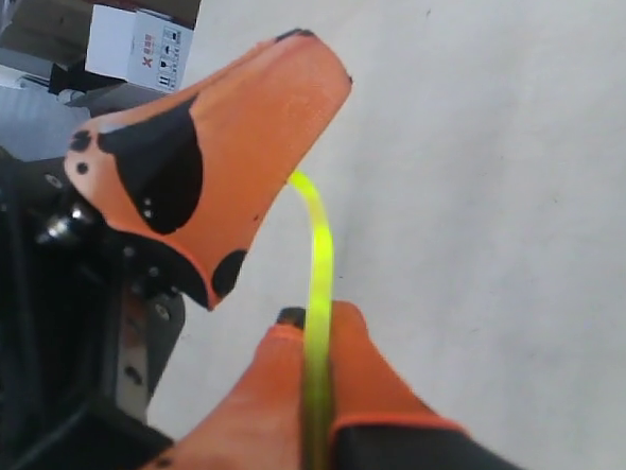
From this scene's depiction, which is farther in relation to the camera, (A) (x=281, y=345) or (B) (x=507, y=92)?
(B) (x=507, y=92)

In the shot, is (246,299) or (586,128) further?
(246,299)

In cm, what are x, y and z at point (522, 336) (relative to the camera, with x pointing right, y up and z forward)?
(12.1, -5.9, 30.9)

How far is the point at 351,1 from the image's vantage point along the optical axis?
19.76 inches

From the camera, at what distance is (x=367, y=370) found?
90 millimetres

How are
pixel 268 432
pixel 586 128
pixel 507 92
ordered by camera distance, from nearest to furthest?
pixel 268 432, pixel 586 128, pixel 507 92

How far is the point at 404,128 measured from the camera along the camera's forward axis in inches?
16.28

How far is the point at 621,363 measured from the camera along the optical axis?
0.27 m

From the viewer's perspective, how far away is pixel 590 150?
296 mm

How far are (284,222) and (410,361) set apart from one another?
0.20 m

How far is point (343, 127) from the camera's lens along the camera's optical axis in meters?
0.48

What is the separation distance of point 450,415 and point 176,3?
1503 mm

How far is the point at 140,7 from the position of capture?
145.8 cm

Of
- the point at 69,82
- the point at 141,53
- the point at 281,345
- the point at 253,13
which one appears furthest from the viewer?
the point at 69,82

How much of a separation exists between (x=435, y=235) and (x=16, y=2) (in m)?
1.56

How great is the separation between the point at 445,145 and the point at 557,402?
181 mm

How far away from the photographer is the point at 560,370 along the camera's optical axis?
0.949 ft

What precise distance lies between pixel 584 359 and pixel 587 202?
84mm

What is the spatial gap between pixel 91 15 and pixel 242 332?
1239mm

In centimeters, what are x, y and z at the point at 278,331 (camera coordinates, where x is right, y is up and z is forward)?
(-0.7, -1.9, 10.3)

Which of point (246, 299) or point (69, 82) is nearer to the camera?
point (246, 299)

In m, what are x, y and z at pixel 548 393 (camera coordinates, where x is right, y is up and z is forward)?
(0.128, -0.086, 0.293)

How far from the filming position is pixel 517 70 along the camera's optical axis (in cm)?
34.1
